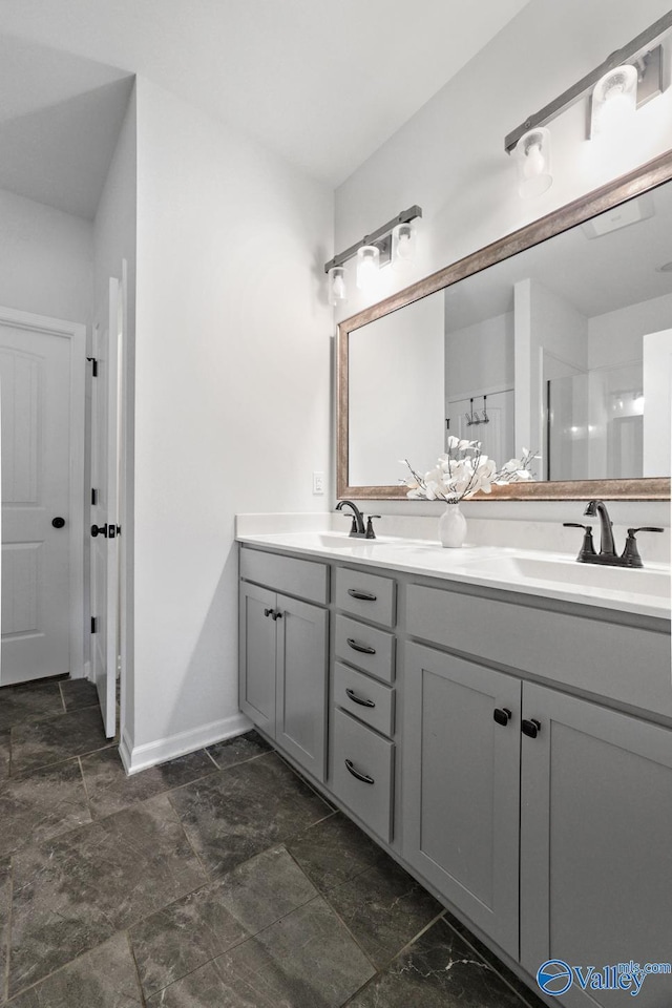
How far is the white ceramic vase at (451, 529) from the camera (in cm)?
167.1
